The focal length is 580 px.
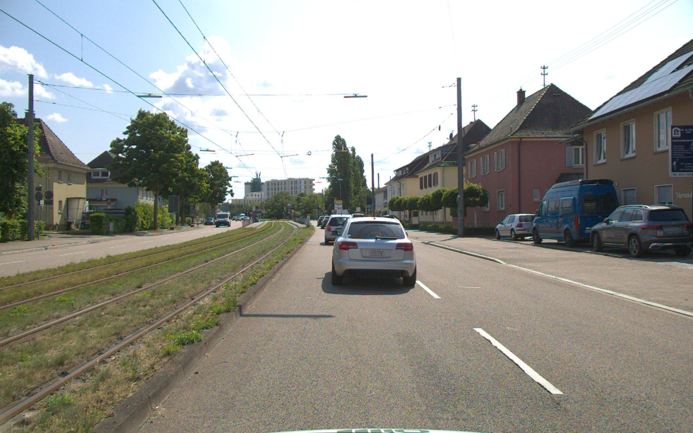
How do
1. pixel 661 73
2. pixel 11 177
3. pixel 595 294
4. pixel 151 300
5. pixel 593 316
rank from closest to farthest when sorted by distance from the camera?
pixel 593 316, pixel 151 300, pixel 595 294, pixel 661 73, pixel 11 177

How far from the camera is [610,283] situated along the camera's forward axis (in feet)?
44.2

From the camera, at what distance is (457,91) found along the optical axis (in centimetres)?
4205

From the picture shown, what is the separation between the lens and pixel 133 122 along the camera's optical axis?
201 ft

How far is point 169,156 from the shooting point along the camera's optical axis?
59691 millimetres

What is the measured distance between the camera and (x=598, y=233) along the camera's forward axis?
73.2 feet

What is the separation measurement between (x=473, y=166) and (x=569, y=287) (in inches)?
1600

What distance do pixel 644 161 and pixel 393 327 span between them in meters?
20.9

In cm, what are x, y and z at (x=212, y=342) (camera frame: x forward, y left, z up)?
(659, 159, -140)

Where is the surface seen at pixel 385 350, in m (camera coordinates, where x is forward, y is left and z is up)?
(6.70, -0.38, -1.51)

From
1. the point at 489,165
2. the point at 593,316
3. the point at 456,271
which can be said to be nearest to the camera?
the point at 593,316

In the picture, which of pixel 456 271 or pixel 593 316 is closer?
pixel 593 316

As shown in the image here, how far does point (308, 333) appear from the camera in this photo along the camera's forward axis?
761cm

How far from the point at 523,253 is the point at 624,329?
1435cm

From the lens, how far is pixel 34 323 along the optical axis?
26.8 feet

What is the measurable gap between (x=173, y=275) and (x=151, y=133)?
157 ft

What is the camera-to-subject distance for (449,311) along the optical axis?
30.7 ft

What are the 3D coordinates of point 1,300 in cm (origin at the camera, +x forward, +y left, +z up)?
(1055, 634, -151)

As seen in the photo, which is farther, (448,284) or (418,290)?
(448,284)

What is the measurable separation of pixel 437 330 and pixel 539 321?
1824 millimetres

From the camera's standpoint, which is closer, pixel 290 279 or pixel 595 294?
pixel 595 294

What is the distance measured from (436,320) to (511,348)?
6.07 feet

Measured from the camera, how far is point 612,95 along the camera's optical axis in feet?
97.2
